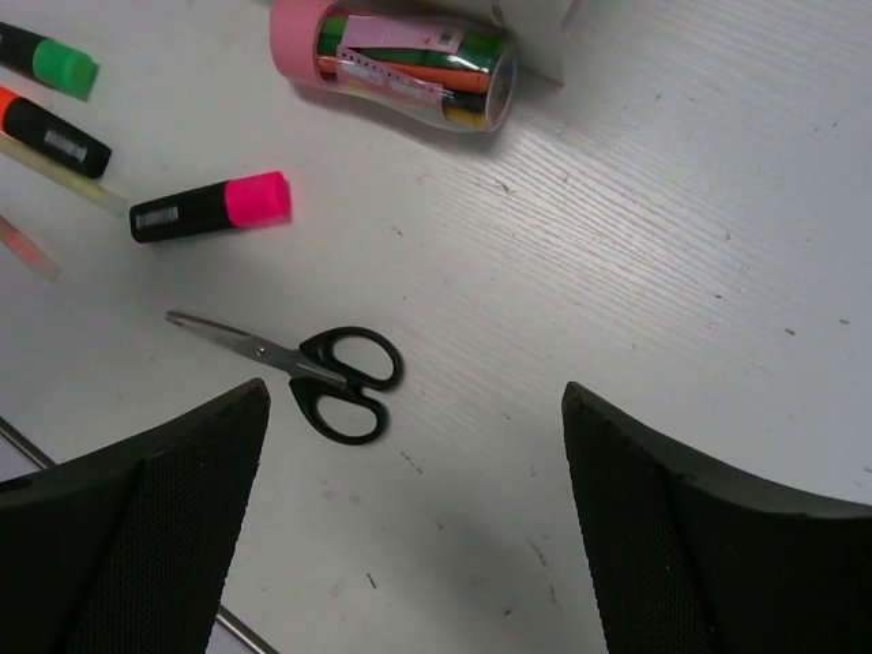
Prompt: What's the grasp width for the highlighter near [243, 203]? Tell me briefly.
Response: 1.0 in

